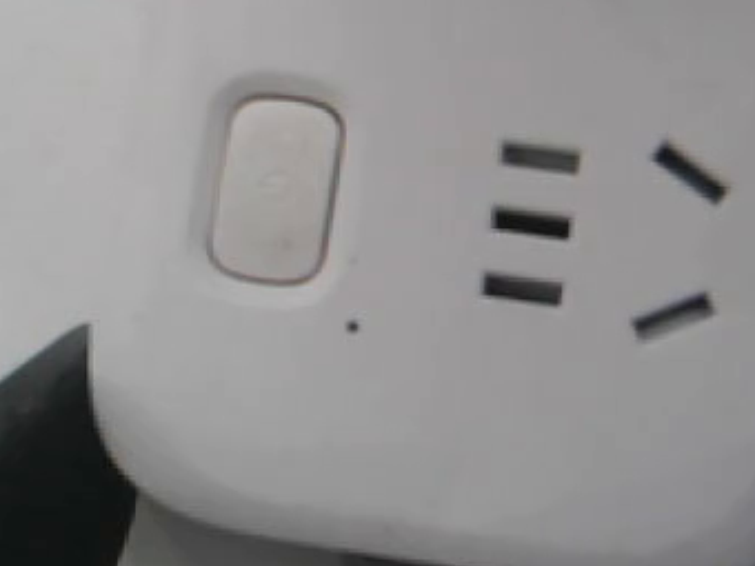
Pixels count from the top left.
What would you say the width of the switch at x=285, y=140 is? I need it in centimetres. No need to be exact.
1 centimetre.
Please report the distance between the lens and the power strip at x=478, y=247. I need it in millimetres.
98 millimetres.
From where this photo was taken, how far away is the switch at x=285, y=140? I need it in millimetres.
100 millimetres.
